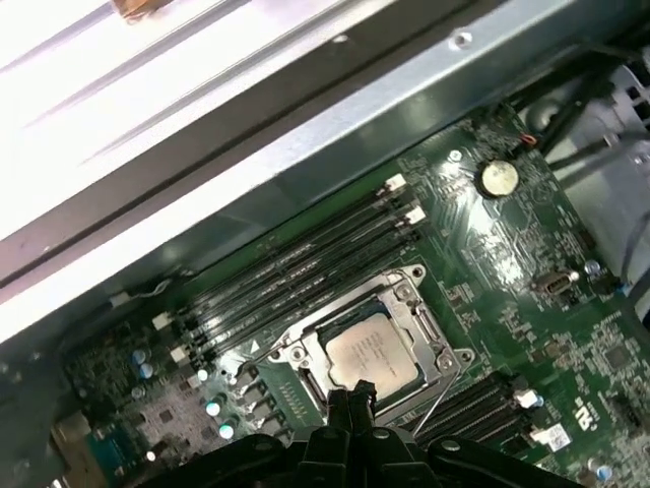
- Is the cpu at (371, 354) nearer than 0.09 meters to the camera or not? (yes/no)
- No.
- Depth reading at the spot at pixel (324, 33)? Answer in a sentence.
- From where the picture was taken, the spot at pixel (324, 33) is about 0.25 meters away.
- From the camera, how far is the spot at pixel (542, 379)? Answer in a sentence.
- In camera coordinates, the spot at pixel (542, 379) has a depth of 0.23 meters.
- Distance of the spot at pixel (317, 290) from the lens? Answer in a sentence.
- Along the camera's viewing axis, the spot at pixel (317, 290) is 0.23 meters out.
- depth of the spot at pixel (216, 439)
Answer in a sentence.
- The camera sees the spot at pixel (216, 439) at a depth of 0.24 meters.
